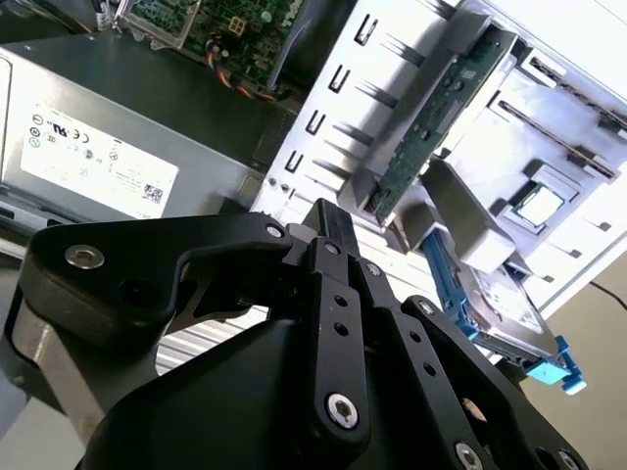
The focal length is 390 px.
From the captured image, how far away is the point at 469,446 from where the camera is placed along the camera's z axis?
66 mm

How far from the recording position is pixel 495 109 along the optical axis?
31.4cm

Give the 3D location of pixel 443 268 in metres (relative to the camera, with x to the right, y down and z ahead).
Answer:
(0.110, 0.029, 0.324)

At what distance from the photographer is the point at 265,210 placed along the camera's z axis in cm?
20.5

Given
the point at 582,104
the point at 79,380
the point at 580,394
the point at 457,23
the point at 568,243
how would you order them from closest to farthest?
the point at 79,380, the point at 457,23, the point at 582,104, the point at 568,243, the point at 580,394

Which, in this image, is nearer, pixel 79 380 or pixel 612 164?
pixel 79 380

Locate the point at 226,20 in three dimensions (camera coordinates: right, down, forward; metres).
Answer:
(-0.066, -0.164, 0.295)

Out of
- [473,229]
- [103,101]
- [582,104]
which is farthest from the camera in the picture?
[582,104]

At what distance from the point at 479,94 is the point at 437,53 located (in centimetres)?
8.0

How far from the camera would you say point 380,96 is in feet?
1.109

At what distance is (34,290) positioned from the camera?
0.066 m

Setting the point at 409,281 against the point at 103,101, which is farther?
the point at 409,281

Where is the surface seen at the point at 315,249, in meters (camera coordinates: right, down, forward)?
(0.001, 0.004, 0.112)

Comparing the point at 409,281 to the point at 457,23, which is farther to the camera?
the point at 409,281

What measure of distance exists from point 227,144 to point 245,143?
0.050ft

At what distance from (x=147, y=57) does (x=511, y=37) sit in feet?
0.803

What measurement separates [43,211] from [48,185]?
0.016 meters

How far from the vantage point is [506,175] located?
368 mm

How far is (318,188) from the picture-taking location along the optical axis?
1.263 ft

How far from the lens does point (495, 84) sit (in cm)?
25.9

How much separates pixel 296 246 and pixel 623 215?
16.95 inches

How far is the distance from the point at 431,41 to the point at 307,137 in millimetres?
198

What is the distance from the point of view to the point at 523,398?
9.2cm
